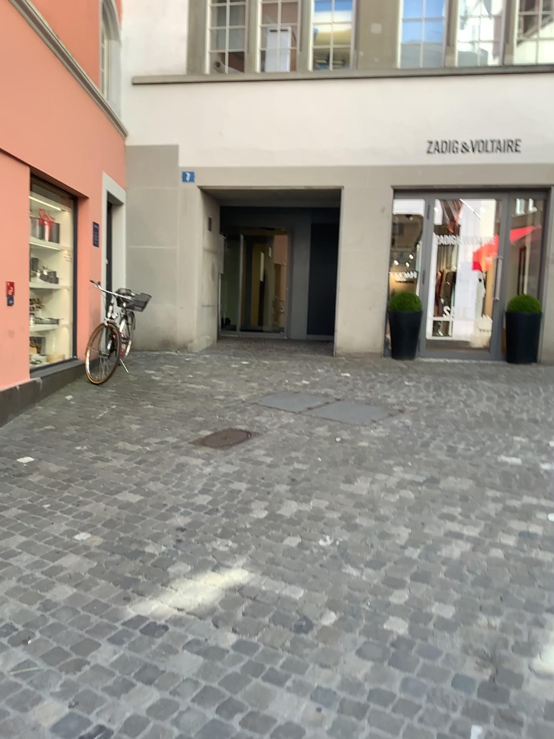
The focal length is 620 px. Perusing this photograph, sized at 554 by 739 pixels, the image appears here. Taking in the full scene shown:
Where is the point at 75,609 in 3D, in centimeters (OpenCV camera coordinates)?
(-81, 96, 245)

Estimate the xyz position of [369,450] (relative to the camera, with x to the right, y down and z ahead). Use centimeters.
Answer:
(66, 60, 445)

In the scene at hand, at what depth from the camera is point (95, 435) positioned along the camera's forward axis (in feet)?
15.6

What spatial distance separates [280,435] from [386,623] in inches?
98.4

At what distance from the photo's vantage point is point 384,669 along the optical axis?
210 cm

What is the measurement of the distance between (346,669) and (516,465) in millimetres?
2455

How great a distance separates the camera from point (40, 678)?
2049 millimetres

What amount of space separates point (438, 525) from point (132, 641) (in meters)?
1.68

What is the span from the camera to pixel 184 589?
8.50 ft

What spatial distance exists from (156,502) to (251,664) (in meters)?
1.53

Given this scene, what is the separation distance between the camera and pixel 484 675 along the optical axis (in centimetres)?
207

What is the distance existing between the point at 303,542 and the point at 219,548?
1.35 feet

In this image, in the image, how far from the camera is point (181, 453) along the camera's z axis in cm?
437

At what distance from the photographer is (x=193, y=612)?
242cm

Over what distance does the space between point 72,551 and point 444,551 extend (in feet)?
5.80

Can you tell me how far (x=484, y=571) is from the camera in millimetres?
2736

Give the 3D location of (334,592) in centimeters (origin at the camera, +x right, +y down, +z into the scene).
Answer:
(24, 94, 258)

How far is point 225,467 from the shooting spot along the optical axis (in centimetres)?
409
